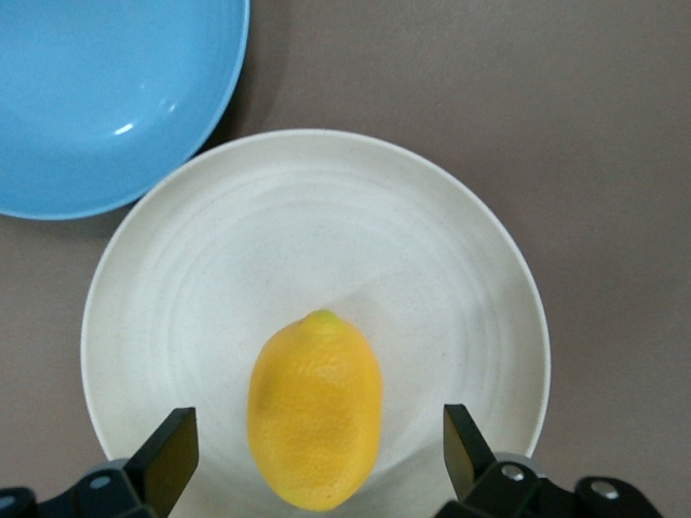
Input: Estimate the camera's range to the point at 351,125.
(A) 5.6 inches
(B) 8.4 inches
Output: B
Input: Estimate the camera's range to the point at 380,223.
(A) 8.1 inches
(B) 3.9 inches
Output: A
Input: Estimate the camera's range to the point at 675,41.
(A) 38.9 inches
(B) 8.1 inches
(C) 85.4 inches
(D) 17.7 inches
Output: B
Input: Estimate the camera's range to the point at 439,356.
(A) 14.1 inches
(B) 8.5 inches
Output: B
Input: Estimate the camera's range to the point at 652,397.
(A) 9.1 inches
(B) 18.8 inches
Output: A
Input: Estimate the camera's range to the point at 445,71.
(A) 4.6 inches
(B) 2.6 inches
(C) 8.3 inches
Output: C
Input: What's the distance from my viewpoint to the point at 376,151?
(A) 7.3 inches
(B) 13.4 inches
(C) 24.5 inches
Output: A
